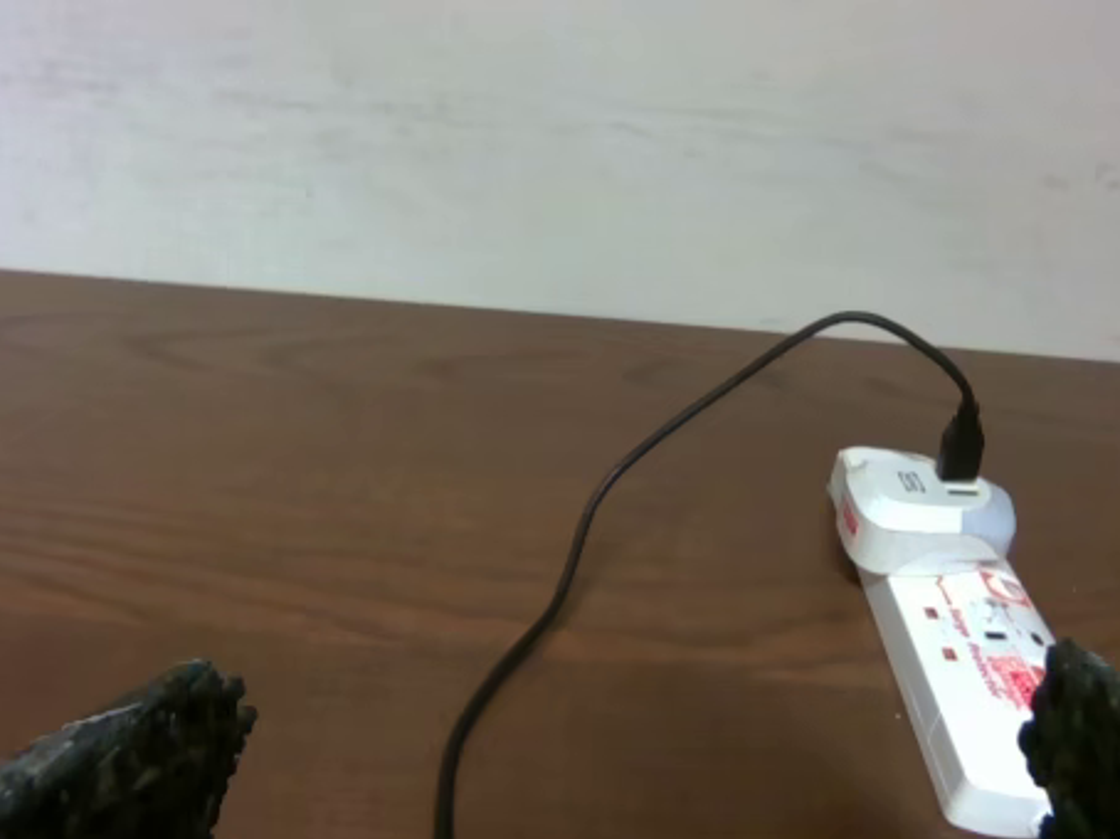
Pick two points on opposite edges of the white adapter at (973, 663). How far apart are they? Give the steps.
True span: about 15.4 cm
Opposite edges: (904, 456), (1031, 835)
Span in the image = sqrt((1031 - 904)^2 + (835 - 456)^2) = 400 px
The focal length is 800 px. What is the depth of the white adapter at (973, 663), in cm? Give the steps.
Depth = focal length * true span / span in the image = 800 * 15.4 / 400 = 30.8 cm
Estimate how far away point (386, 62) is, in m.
0.53
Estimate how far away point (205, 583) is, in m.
0.34
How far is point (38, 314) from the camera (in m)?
0.56
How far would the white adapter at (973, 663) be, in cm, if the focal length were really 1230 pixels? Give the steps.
Depth = focal length * true span / span in the image = 1230 * 15.4 / 400 = 47.4 cm
